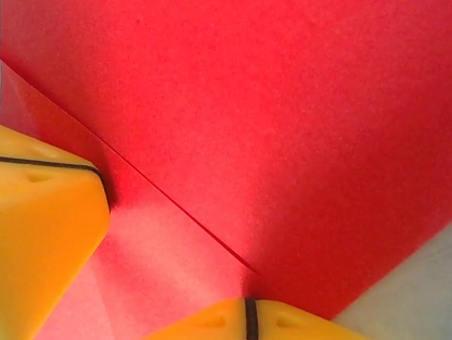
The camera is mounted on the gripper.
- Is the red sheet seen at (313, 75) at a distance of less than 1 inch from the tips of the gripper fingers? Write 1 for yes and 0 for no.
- 0
